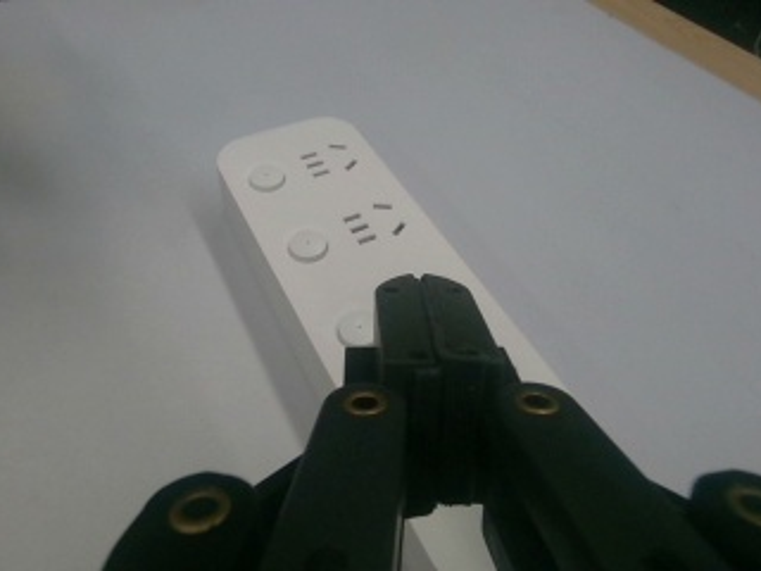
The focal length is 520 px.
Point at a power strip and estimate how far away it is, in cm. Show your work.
Position in the image: (334, 231)
Edges: (293, 346), (437, 229)
Size in pixels = √((437 − 293)² + (346 − 229)²) = 186 px
Physical size ≈ 7.3 cm
Distance from the camera = focal length × physical size / size in pixels = 520 × 7.3 / 186 = 20.4 cm
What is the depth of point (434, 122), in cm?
30.3
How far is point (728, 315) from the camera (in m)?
0.23
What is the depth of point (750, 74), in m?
0.36
